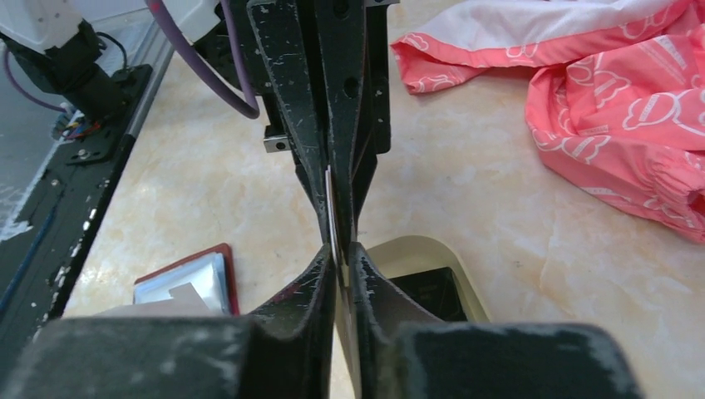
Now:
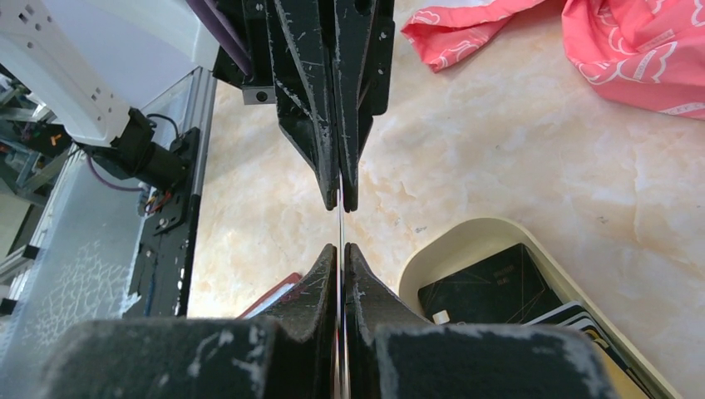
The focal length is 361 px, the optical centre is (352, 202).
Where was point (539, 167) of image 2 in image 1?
[478, 205]
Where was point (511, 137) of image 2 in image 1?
[462, 173]
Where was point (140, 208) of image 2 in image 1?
[56, 130]
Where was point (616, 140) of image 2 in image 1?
[544, 200]
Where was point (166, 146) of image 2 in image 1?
[108, 73]
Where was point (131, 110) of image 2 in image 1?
[83, 24]
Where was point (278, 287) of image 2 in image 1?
[203, 253]
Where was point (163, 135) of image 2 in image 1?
[107, 60]
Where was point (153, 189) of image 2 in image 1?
[78, 114]
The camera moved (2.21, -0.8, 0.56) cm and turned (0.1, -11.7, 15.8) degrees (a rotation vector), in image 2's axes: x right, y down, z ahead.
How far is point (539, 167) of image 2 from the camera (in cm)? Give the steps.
Match in image 1: (478, 205)
Lens distortion: small
With the camera's turn undone = (478, 205) rotated by (-0.1, 11.7, -15.8) degrees = (563, 157)
Shift in x = 563 - 539 = 24 px
Pixels from centre = 563 - 352 = 211 px
Depth = (focal length × move right - pixels from centre × move ahead) / shift = (361 × 2.21 - 211 × 0.56) / 24 = (797.81 - 118.16) / 24 = 679.65 / 24 = 28.3 cm
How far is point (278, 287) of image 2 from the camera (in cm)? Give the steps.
Match in image 1: (203, 253)
Lens distortion: small
With the camera's turn undone = (203, 253) rotated by (-0.1, 11.7, -15.8) degrees = (301, 278)
Shift in x = 301 - 278 = 23 px
Pixels from centre = 301 - 352 = -51 px
Depth = (focal length × move right - pixels from centre × move ahead) / shift = (361 × 2.21 - (-51) × 0.56) / 23 = (797.81 - (-28.56)) / 23 = 826.37 / 23 = 35.9 cm
